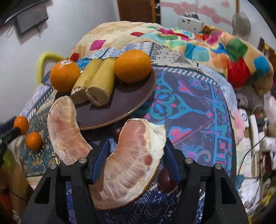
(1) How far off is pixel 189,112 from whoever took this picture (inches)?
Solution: It's roughly 5.5 in from the lens.
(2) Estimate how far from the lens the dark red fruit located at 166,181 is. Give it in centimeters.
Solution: The camera is 8.2 cm from the dark red fruit located at 166,181.
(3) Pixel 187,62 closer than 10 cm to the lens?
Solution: No.
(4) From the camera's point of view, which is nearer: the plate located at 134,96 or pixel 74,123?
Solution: The nearer one is pixel 74,123.
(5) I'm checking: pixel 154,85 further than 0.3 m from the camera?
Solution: No.
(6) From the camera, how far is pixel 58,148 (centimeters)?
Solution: Its depth is about 9.2 cm.
